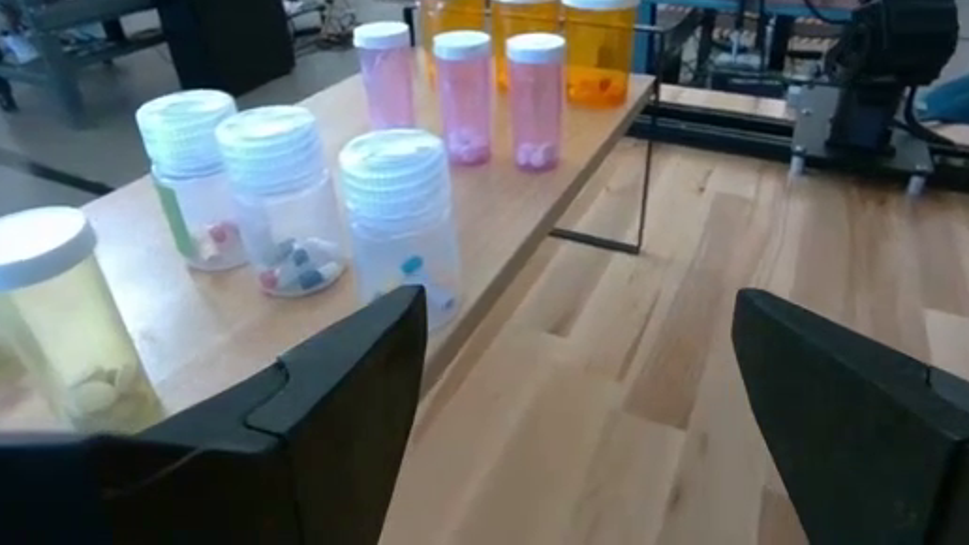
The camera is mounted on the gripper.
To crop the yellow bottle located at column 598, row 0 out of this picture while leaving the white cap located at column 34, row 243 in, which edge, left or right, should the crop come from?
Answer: right
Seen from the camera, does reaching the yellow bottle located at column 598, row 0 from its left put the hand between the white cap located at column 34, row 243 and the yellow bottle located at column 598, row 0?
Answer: yes
